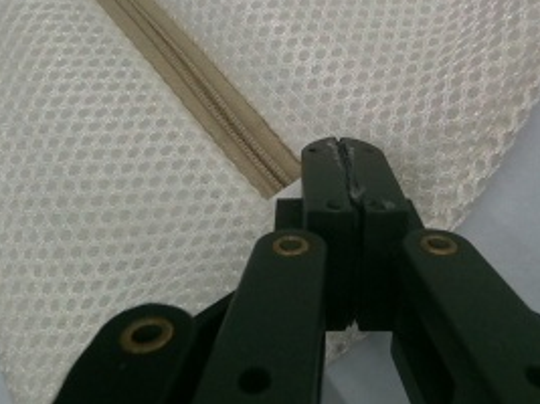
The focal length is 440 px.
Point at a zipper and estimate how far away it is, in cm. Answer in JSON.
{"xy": [189, 83], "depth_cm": 11.9}
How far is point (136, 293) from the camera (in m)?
0.093
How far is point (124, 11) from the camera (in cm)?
13.7
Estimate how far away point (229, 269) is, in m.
0.093
